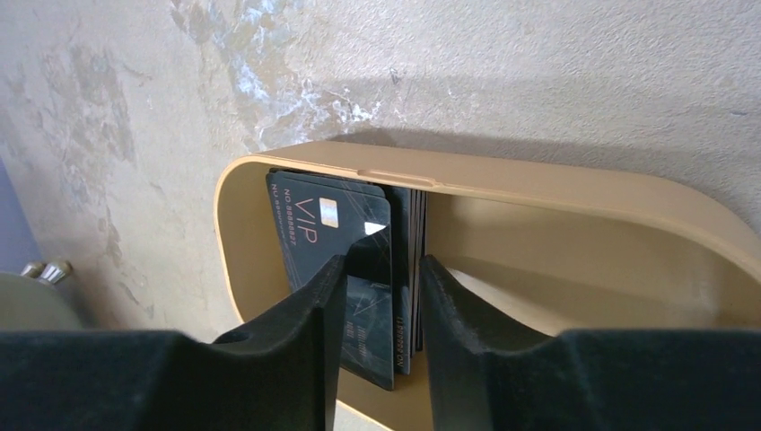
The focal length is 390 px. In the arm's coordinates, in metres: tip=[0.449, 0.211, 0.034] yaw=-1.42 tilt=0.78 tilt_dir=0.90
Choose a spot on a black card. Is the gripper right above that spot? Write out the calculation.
Black card: pixel (331, 220)
Spot straight below the gripper: (383, 261)
Gap right in the image ≈ -0.012 m
Gap up in the image ≈ 0.019 m
Image right, in the arm's axes = (cos(yaw), sin(yaw)) = (cos(-1.42), sin(-1.42)) = (0.150, -0.989)
Image up, in the arm's axes = (-sin(yaw), cos(yaw)) = (0.989, 0.150)
Move = gap right · image right + gap up · image up = -0.012 · (0.150, -0.989) + 0.019 · (0.989, 0.150) = (0.017, 0.015) m
Goal = tip + move = (0.449, 0.211) + (0.017, 0.015) = (0.466, 0.226) m
Length of the move = √(0.017² + 0.015²) = 0.023 m
Lined up (within 0.02 m)? 0.023 ≥ 0.02, so no
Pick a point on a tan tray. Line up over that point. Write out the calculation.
Tan tray: pixel (588, 247)
Spot straight below the gripper: (383, 261)
Gap right in the image ≈ 0.067 m
Gap up in the image ≈ 0.016 m
Image right, in the arm's axes = (cos(yaw), sin(yaw)) = (cos(-1.42), sin(-1.42)) = (0.150, -0.989)
Image up, in the arm's axes = (-sin(yaw), cos(yaw)) = (0.989, 0.150)
Move = gap right · image right + gap up · image up = 0.067 · (0.150, -0.989) + 0.016 · (0.989, 0.150) = (0.026, -0.064) m
Goal = tip + move = (0.449, 0.211) + (0.026, -0.064) = (0.475, 0.147) m
Length of the move = √(0.026² + (-0.064)²) = 0.069 m
Lined up to begin with (within 0.02 m)? 0.069 ≥ 0.02, so no
